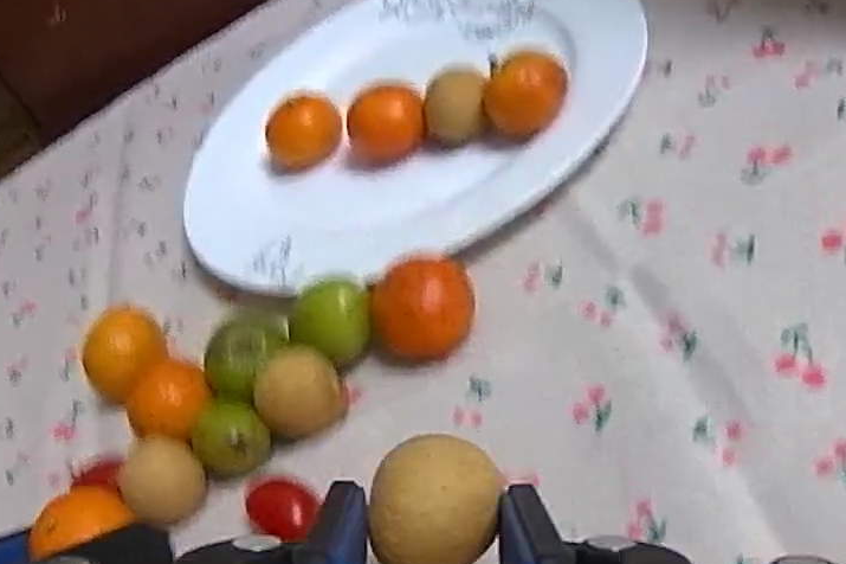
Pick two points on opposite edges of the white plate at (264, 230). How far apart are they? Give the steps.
Real span ≈ 20.2 cm
Opposite edges: (188, 239), (640, 5)
Span in the image = sqrt((640 - 188)^2 + (239 - 5)^2) = 509 px
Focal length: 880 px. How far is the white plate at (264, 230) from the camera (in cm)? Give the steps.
Depth = focal length * real span / span in the image = 880 * 20.2 / 509 = 34.9 cm
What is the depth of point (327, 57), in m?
0.411
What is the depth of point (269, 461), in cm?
26.5
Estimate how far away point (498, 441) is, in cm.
23.5
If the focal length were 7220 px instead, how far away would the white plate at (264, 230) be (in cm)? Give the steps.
Depth = focal length * real span / span in the image = 7220 * 20.2 / 509 = 286.5 cm
